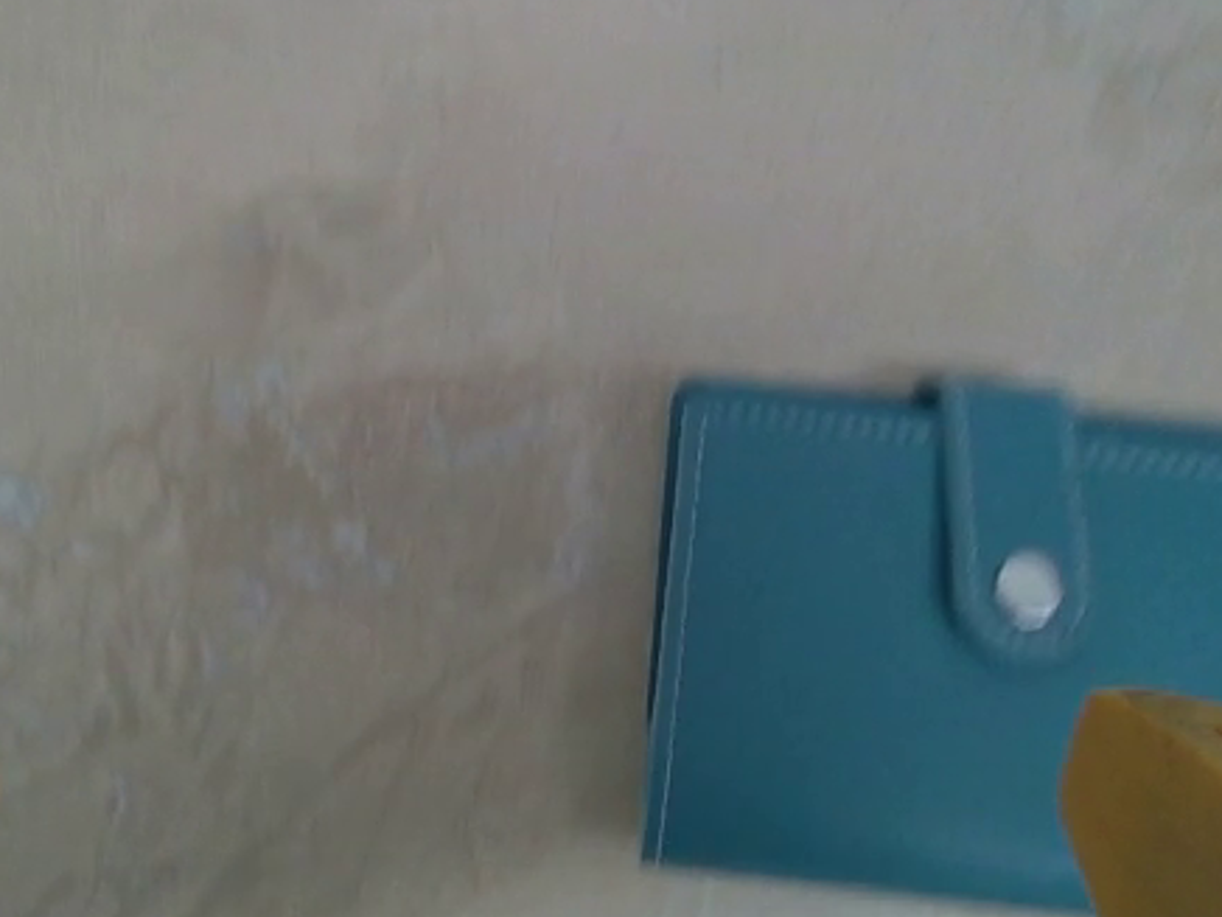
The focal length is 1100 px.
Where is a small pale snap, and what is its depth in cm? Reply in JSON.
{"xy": [1024, 584], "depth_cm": 16.2}
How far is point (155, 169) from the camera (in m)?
0.210
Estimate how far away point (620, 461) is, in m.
0.192
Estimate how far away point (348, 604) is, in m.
0.188
